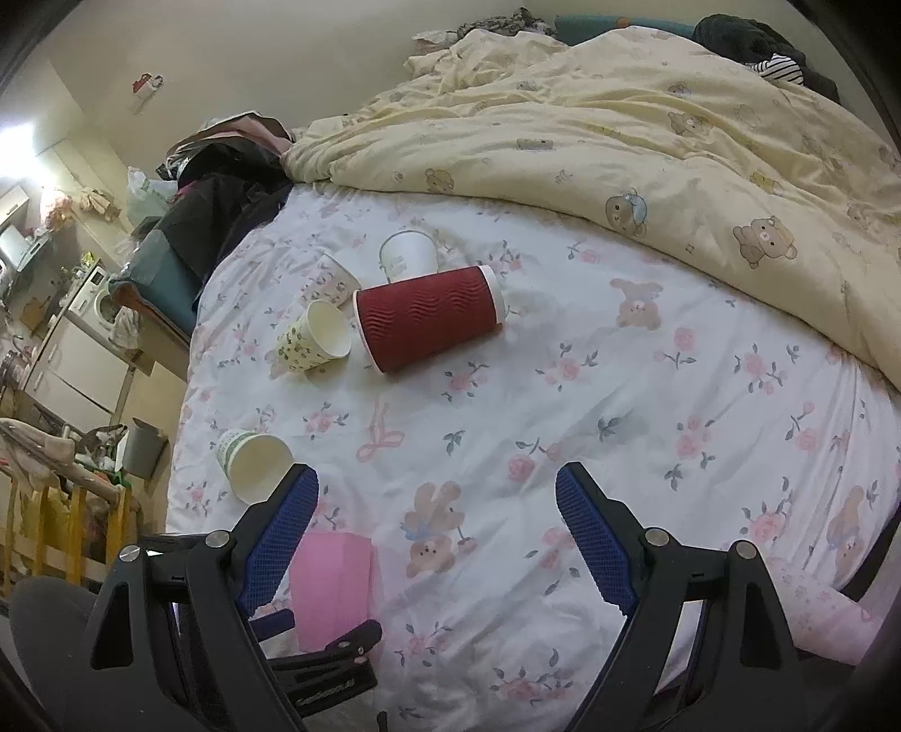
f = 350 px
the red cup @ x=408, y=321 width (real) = 70 mm
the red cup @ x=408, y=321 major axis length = 129 mm
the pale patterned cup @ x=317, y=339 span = 87 mm
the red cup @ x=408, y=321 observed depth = 294 mm
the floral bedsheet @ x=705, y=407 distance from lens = 201 mm
